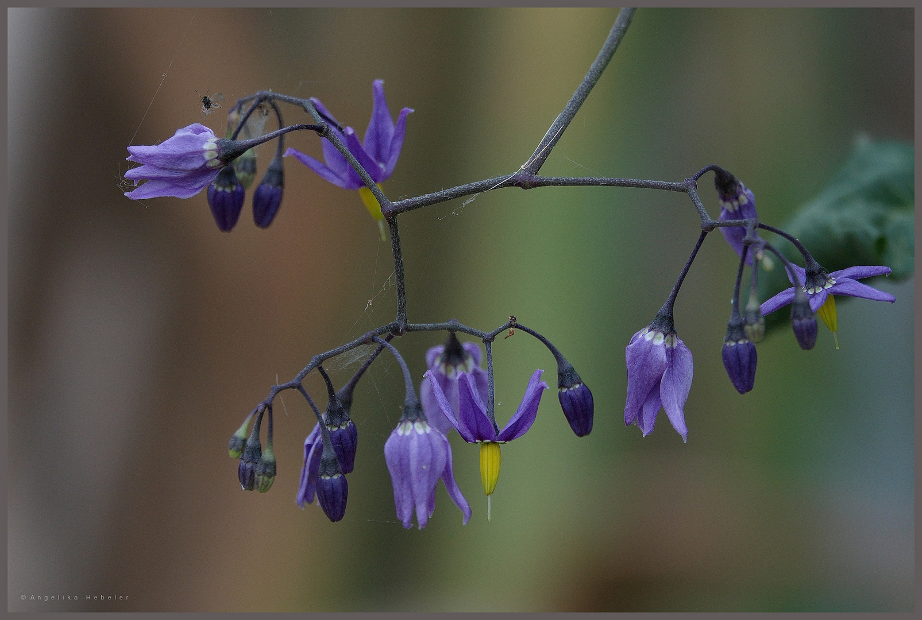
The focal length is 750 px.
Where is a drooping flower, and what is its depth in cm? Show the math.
Location: (364, 151)
Opposite edges: (340, 186), (382, 81)
Span in pixels = sqrt((382 - 340)^2 + (186 - 81)^2) = 113 px
Physical span: about 1.3 cm
Depth = focal length * physical span / span in pixels = 750 * 1.3 / 113 = 8.6 cm
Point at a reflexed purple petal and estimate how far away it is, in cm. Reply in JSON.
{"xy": [676, 385], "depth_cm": 7.1}
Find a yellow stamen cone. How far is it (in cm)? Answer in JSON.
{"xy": [373, 208], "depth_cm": 8.8}
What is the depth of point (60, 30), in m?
0.127
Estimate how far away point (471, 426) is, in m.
0.072
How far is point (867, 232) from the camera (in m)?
0.099
